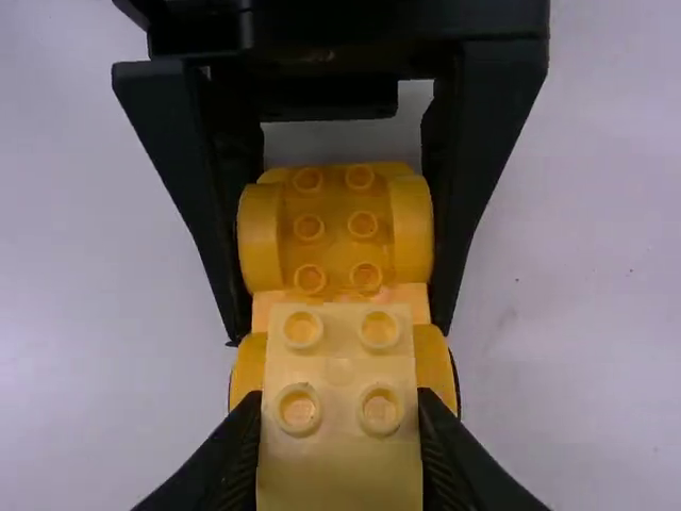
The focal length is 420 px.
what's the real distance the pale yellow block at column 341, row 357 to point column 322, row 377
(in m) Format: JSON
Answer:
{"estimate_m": 0.006}
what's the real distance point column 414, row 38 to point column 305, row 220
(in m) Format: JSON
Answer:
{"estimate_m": 0.055}
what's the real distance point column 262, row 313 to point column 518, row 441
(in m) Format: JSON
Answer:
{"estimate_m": 0.085}
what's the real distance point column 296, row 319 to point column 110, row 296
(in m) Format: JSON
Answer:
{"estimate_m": 0.092}
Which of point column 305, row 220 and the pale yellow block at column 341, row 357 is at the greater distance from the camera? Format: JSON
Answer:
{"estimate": "point column 305, row 220"}
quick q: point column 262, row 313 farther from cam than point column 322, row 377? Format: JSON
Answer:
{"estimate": true}
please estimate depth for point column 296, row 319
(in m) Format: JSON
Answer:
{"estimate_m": 0.094}
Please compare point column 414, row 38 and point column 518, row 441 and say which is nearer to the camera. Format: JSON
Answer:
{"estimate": "point column 414, row 38"}
